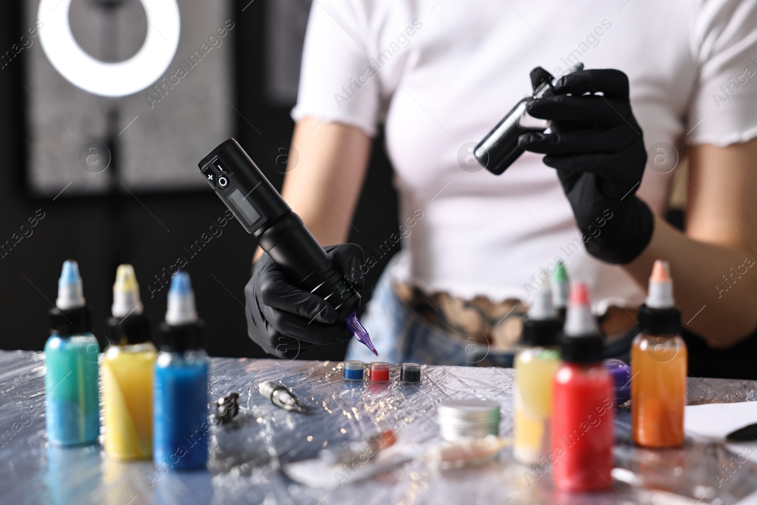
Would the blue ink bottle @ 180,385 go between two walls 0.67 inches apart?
No.
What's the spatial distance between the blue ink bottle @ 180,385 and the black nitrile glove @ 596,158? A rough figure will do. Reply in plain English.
The segment joining the blue ink bottle @ 180,385 and the black nitrile glove @ 596,158 has a length of 15 inches.
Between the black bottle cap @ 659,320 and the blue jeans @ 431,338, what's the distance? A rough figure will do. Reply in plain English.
A straight line from the black bottle cap @ 659,320 to the blue jeans @ 431,338 would be 15 inches long.
